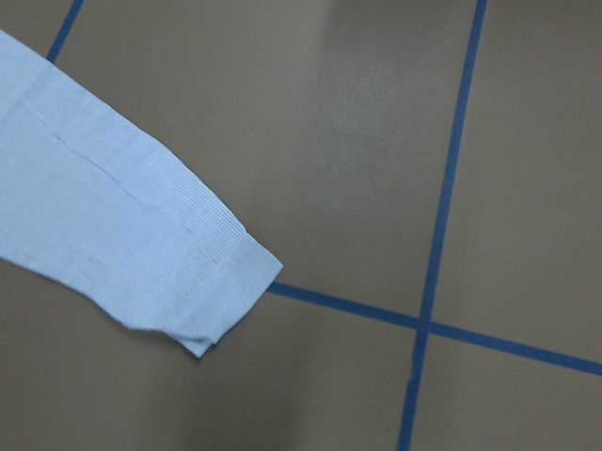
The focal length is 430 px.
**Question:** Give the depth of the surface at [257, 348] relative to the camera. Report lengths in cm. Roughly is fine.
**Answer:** Roughly 36 centimeters

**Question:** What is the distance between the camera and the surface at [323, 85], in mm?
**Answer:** Roughly 419 millimeters

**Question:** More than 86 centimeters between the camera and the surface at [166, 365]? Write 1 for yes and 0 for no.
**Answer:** 0

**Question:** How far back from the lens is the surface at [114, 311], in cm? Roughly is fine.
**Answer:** Roughly 36 centimeters

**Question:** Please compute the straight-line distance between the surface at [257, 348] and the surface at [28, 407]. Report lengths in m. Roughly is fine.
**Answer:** Roughly 0.18 meters

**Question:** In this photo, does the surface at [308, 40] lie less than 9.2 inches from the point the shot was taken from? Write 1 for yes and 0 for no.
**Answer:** 0

